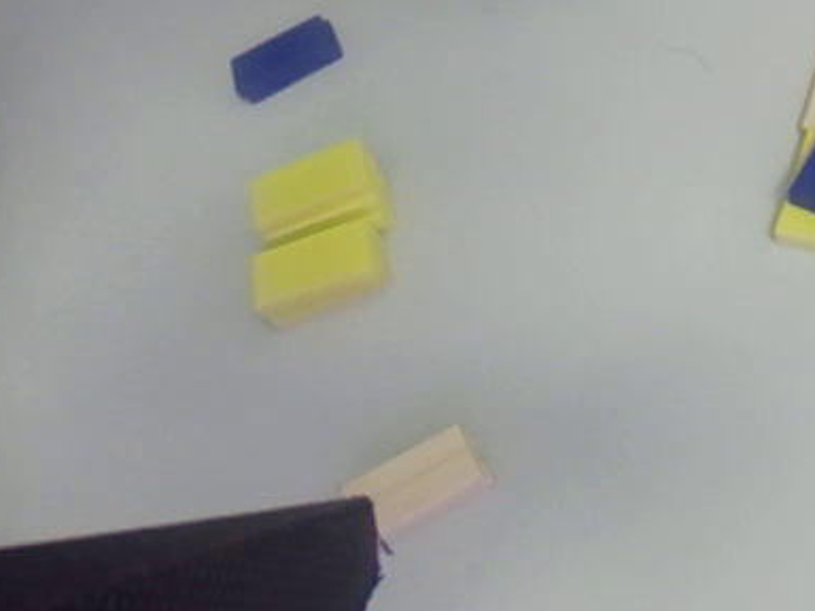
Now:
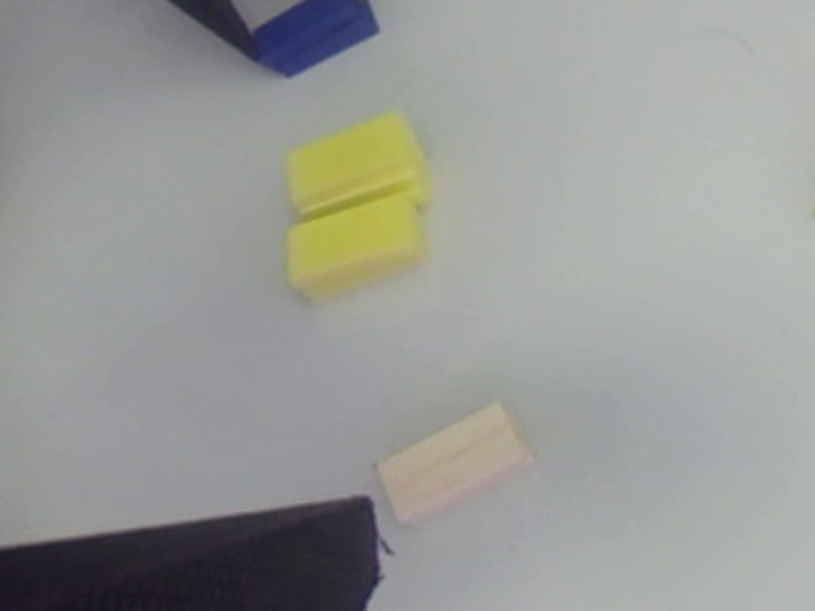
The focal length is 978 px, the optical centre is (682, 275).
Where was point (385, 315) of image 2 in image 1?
[350, 338]
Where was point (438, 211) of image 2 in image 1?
[400, 234]
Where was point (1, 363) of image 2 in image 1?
out of view
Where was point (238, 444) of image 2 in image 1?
[210, 467]
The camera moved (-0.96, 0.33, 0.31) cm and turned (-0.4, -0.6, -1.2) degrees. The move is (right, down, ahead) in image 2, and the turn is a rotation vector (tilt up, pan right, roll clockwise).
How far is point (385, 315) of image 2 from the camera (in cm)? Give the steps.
Same point in image 1: (350, 338)
Lens distortion: too large to triangulate
Depth by eye ≈ 29.4 cm
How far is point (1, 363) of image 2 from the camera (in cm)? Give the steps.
Same point in image 1: out of view, so can't triangulate
Depth by eye ≈ 30.4 cm
